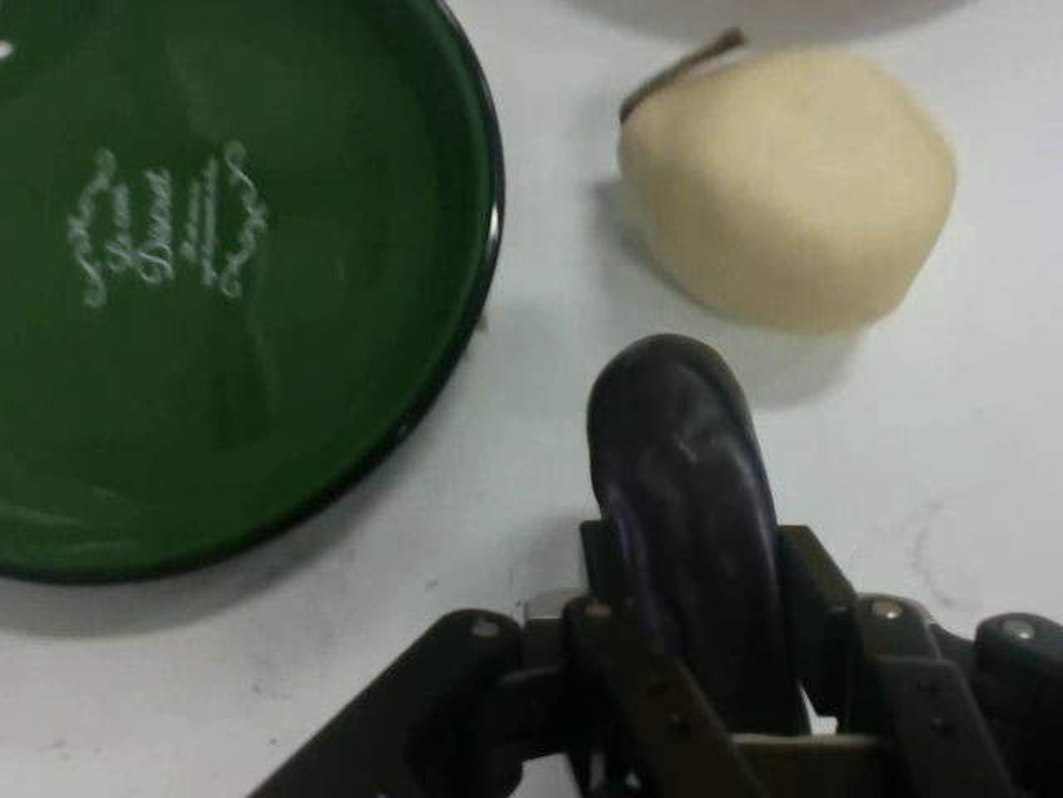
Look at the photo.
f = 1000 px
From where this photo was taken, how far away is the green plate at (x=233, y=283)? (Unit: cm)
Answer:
roughly 30.6 centimeters
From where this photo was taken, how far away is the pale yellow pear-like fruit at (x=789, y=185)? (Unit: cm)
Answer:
roughly 24.8 centimeters
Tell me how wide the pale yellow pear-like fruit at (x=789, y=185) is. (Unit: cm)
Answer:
roughly 8.7 centimeters
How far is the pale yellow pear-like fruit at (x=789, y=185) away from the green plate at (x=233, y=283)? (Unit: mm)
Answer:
roughly 165 millimeters
